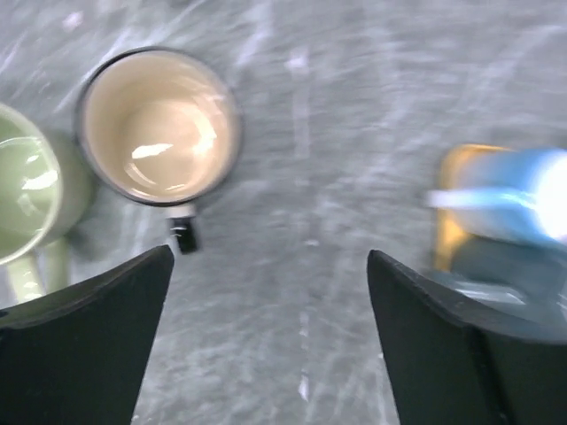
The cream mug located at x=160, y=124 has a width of 9 cm.
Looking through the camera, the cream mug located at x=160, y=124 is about 27 cm away.
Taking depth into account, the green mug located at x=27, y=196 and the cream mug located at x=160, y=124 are 11 cm apart.
